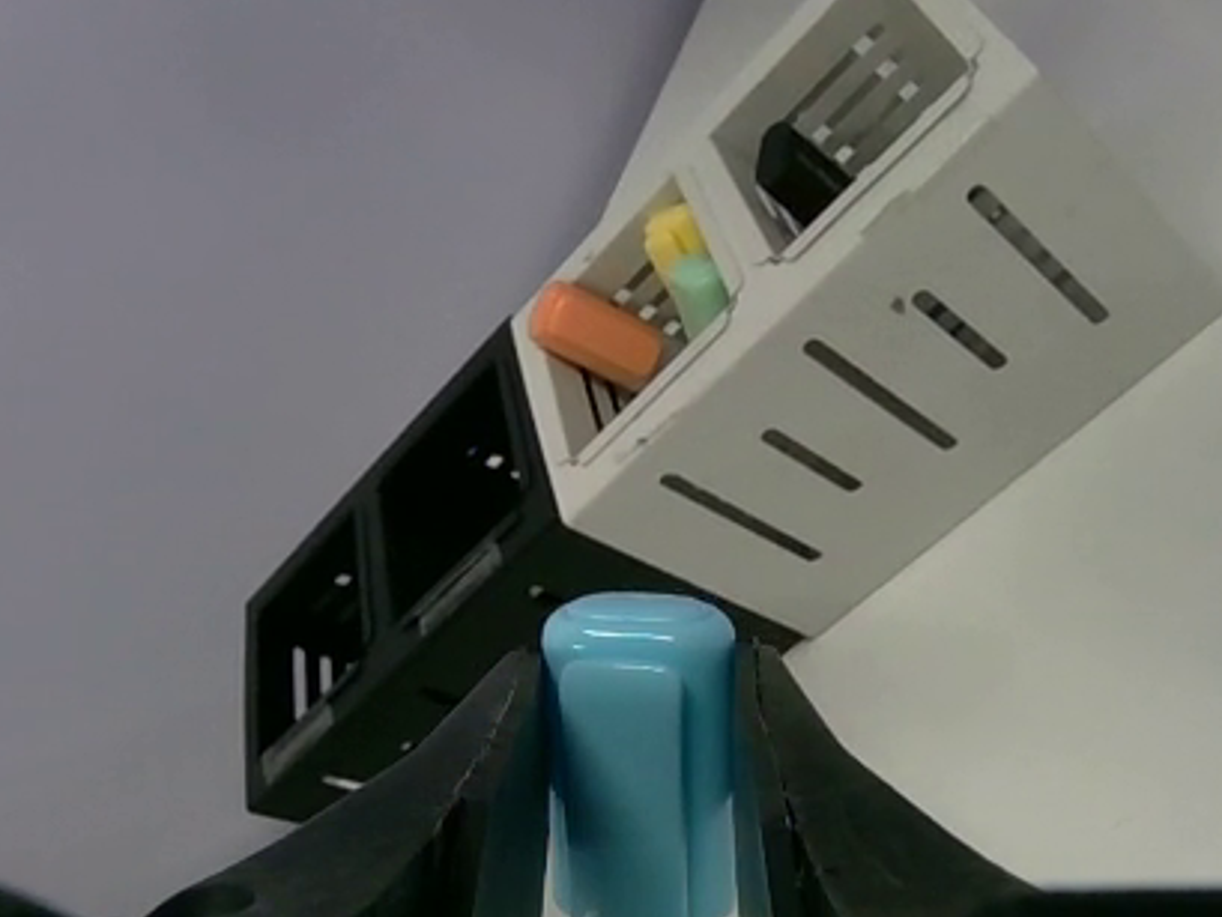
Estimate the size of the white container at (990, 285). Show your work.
Actual size ≈ 18.5 cm
Edge pixels: (614, 544), (1062, 105)
Apparent size = √((1062 − 614)² + (544 − 105)²) = 627 px
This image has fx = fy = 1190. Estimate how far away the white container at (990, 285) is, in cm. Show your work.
Distance from the camera = focal length × actual size ÷ apparent size = 1190 × 18.5 ÷ 627 = 35.1 cm
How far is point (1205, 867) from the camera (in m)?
0.325
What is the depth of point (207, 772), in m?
0.657
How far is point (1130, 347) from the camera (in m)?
0.382
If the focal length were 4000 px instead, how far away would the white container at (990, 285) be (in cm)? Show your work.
Distance from the camera = focal length × actual size ÷ apparent size = 4000 × 18.5 ÷ 627 = 118.0 cm
